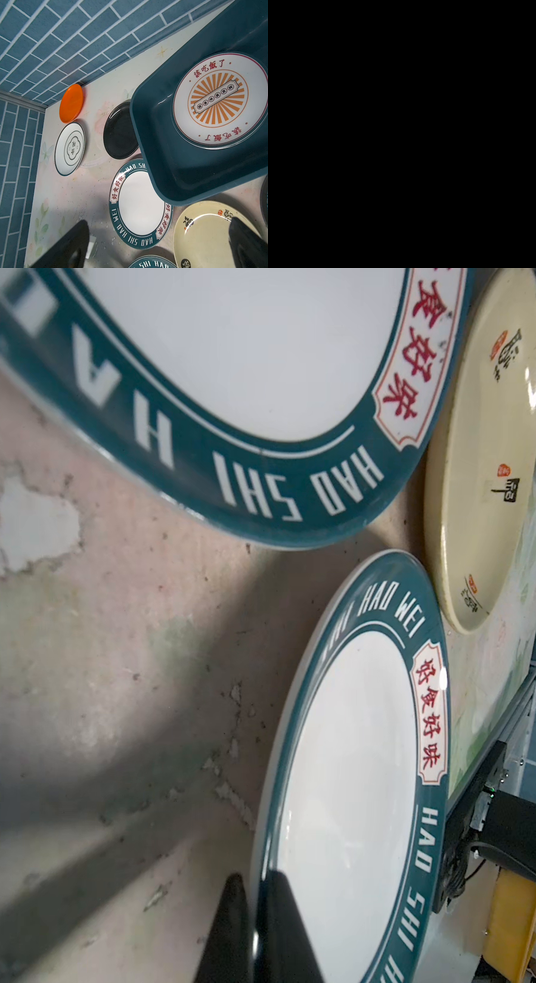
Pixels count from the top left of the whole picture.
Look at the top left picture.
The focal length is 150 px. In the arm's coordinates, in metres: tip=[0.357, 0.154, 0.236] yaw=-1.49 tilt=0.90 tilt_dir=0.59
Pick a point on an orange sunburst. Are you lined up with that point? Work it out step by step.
Orange sunburst: at (221, 99)
Where the gripper would land if lowered vertically: (218, 201)
Error right in the picture ≈ 0.030 m
Error up in the picture ≈ 0.172 m
Picture right, in the arm's axes = (cos(yaw), sin(yaw)) = (cos(-1.49), sin(-1.49)) = (0.081, -0.997)
Picture up, in the arm's axes = (-sin(yaw), cos(yaw)) = (0.997, 0.081)
Move = error right × picture right + error up × picture up = 0.030 × (0.081, -0.997) + 0.172 × (0.997, 0.081) = (0.174, -0.016) m
Goal = tip + move = (0.357, 0.154) + (0.174, -0.016) = (0.531, 0.138) m
Distance to move = √(0.174² + (-0.016)²) = 0.175 m
Lined up (within 0.02 m)? 0.175 ≥ 0.02, so no
